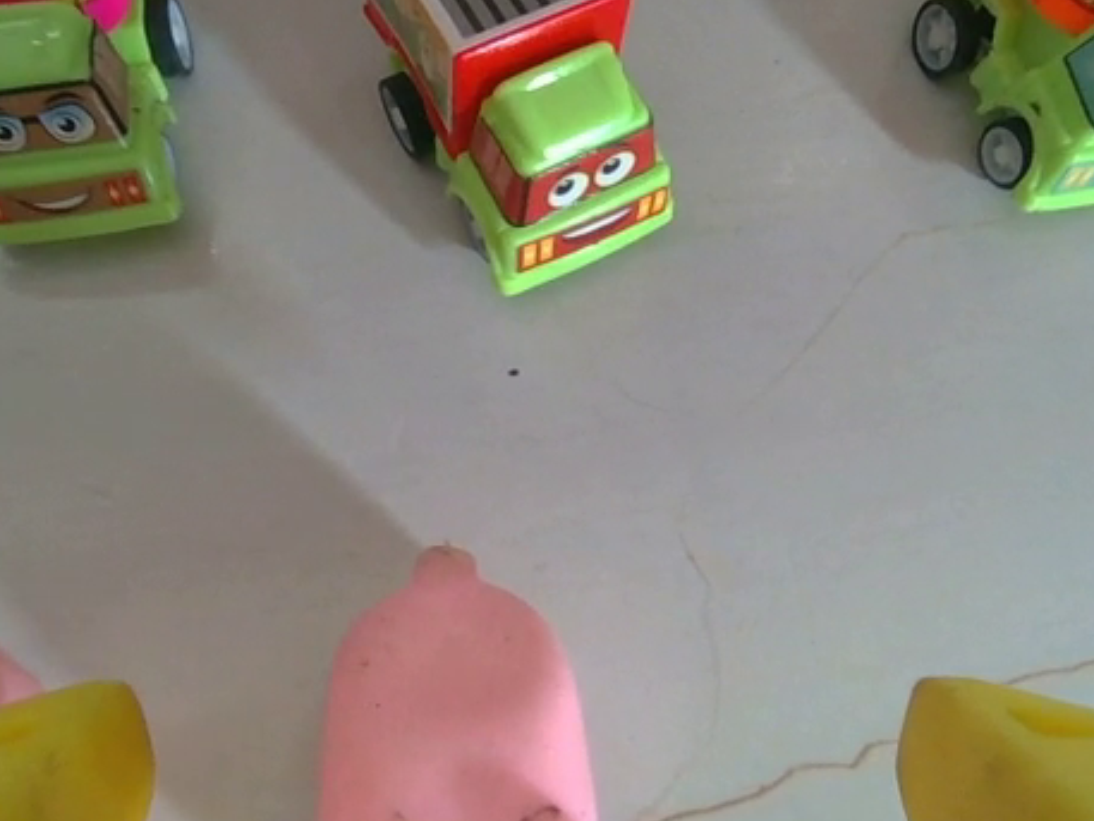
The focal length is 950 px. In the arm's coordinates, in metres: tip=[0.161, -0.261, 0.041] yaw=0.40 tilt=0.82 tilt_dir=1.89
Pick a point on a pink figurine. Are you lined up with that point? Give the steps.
Pink figurine: at (451, 764)
Where the gripper would land if it went straight down: (516, 727)
Gap right in the image ≈ -0.007 m
Gap up in the image ≈ -0.004 m
Image right, in the arm's axes = (cos(yaw), sin(yaw)) = (cos(0.40), sin(0.40)) = (0.921, 0.389)
Image up, in the arm's axes = (-sin(yaw), cos(yaw)) = (-0.389, 0.921)
Move = gap right × image right + gap up × image up = -0.007 × (0.921, 0.389) + (-0.004) × (-0.389, 0.921) = (-0.005, -0.006) m
Target = tip + move = (0.161, -0.261) + (-0.005, -0.006) = (0.156, -0.267) m
Distance to move = √((-0.005)² + (-0.006)²) = 0.008 m
Lined up (within 0.02 m)? 0.008 < 0.02, so yes
